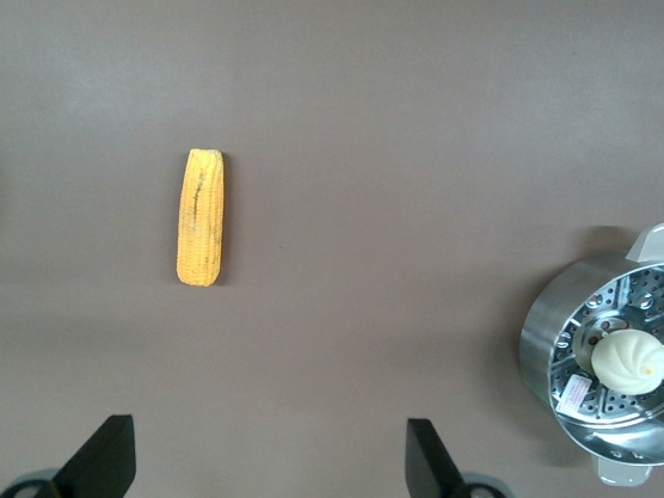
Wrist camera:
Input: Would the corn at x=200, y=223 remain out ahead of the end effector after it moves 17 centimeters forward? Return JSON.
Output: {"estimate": true}
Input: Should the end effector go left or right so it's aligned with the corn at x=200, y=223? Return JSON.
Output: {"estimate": "left"}
